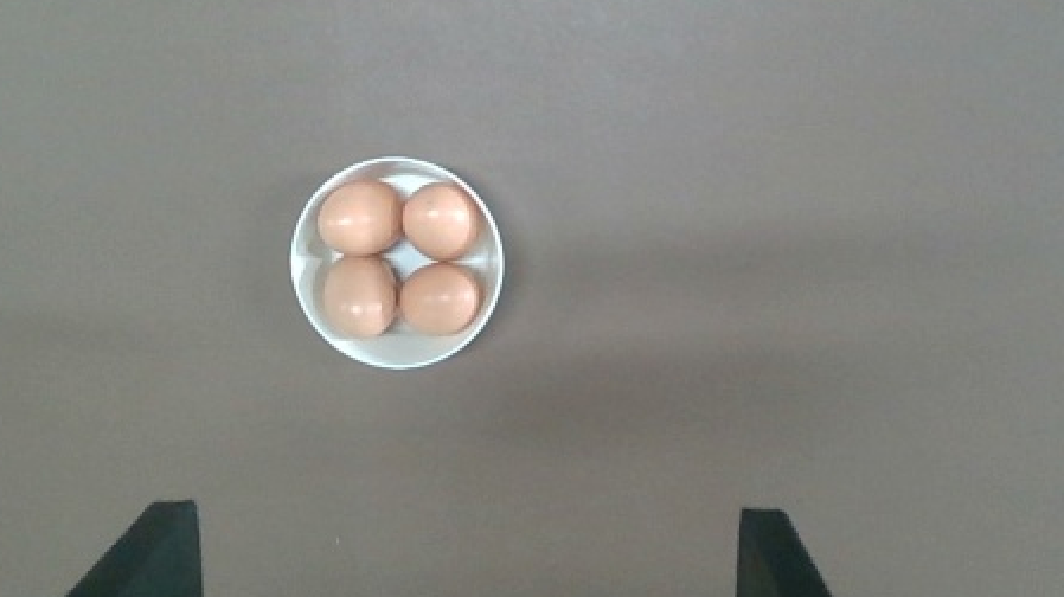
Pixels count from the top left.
If your backpack had only a little room left, which would be easier to squeeze in: the bowl located at (399, 347) or the orange-brown egg located at (356, 285)?
The orange-brown egg
Would someone be mistaken to describe the bowl located at (399, 347) as smaller than the orange-brown egg located at (356, 285)?
Yes
